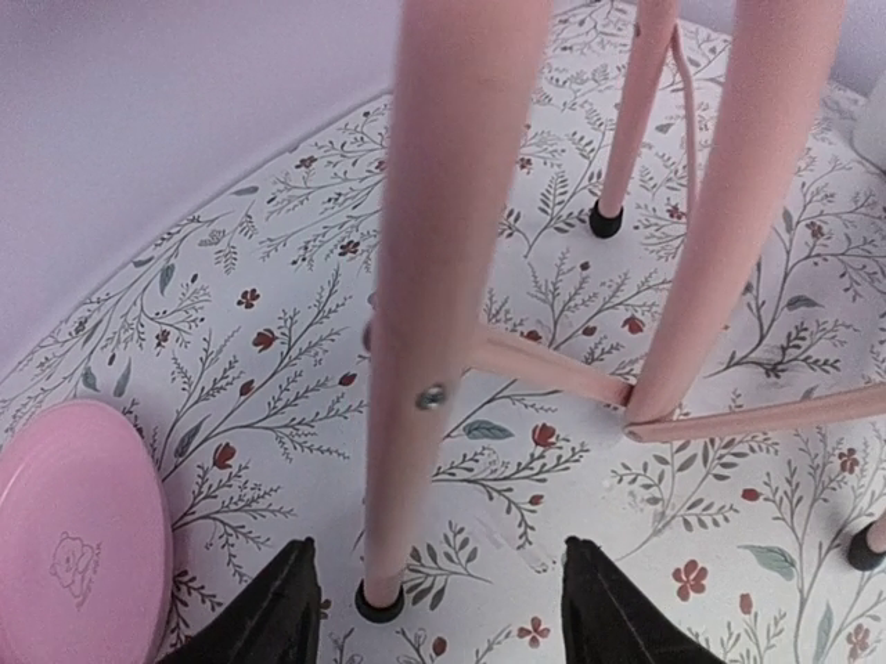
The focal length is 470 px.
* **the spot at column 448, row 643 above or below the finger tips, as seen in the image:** Below
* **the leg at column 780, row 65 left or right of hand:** Right
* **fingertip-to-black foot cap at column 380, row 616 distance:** 107 millimeters
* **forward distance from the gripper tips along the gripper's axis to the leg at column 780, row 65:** 10 millimeters
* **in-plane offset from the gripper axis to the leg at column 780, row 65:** Right by 58 millimeters; up by 103 millimeters
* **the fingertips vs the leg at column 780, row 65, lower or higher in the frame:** Lower
